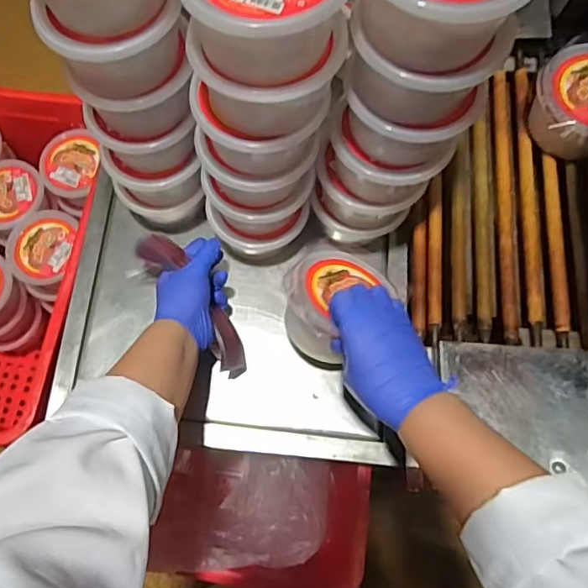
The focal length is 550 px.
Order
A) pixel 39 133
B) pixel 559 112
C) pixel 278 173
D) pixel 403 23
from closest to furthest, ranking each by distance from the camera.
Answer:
pixel 403 23 < pixel 278 173 < pixel 559 112 < pixel 39 133

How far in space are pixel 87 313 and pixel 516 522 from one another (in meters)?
0.495

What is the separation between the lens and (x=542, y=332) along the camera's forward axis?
60.2cm

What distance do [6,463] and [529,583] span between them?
348mm

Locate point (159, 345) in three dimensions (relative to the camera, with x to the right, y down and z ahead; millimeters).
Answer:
(-123, 47, 485)

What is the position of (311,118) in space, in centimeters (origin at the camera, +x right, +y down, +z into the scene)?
(1.2, -14.4, 45.7)

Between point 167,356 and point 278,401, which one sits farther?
point 278,401

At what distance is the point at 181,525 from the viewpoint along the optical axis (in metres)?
0.701

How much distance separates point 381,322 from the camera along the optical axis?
50.8 cm

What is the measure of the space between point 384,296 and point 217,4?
29.5 cm

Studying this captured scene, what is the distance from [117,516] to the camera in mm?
359

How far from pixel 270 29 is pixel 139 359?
28.3cm

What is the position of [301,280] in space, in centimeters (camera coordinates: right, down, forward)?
(0.5, -1.4, 56.8)

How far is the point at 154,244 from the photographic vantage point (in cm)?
61.3

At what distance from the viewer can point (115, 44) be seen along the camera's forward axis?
0.406 meters

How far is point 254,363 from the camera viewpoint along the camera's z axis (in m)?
0.637

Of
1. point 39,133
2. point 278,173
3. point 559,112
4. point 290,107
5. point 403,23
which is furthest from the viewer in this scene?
point 39,133

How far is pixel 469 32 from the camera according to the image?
389 millimetres

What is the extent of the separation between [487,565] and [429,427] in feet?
0.337

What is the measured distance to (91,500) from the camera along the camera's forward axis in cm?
35.4

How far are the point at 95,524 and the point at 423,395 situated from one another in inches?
10.82

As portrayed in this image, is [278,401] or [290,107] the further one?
[278,401]

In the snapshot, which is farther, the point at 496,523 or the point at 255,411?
the point at 255,411
